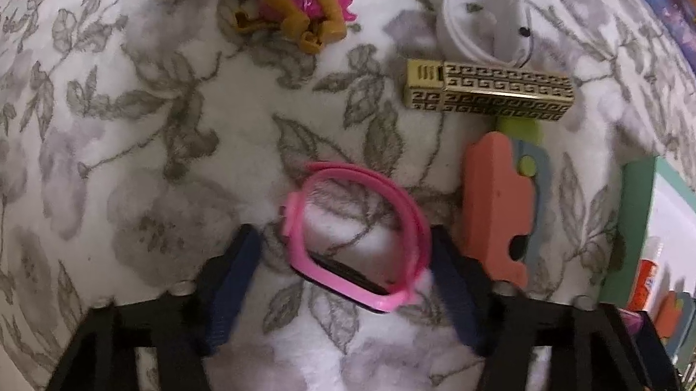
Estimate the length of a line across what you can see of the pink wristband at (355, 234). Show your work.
True size ≈ 4.9 cm
Edges: (329, 289), (384, 176)
Size in pixels = √((384 - 329)² + (289 - 176)²) = 126 px
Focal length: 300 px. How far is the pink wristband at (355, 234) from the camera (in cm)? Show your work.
Distance = focal length · true size / size in pixels = 300 · 4.9 / 126 = 11.7 cm
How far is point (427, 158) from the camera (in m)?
0.132
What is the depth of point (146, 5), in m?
0.137
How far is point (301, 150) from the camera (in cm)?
12.9
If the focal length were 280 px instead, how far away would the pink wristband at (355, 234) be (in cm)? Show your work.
Distance = focal length · true size / size in pixels = 280 · 4.9 / 126 = 10.9 cm
